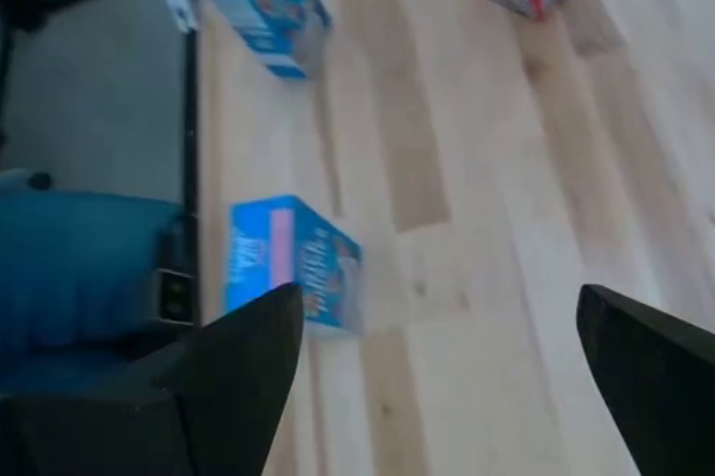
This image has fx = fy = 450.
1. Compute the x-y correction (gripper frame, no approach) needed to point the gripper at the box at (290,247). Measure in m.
0.075 meters left, 0.049 meters down
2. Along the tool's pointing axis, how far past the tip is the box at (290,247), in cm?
About 14.8 centimeters
